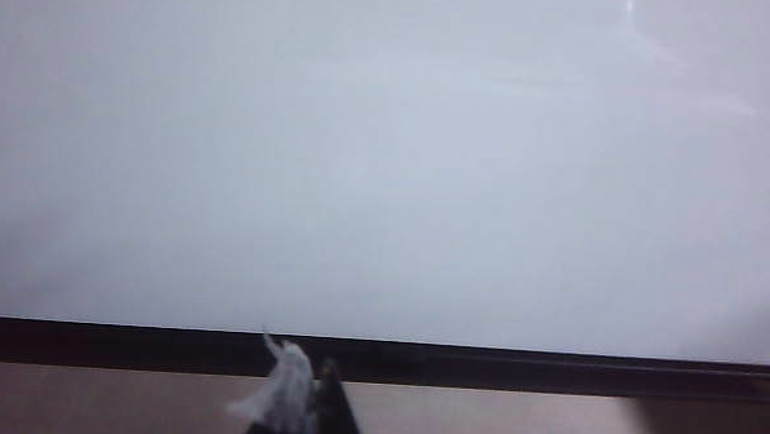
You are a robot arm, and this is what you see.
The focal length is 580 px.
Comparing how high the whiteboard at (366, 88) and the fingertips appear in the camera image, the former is higher.
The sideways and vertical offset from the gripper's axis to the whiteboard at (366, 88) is 0.01 meters right and 0.06 meters down.
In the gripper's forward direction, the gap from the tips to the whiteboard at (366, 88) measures 0.27 meters.
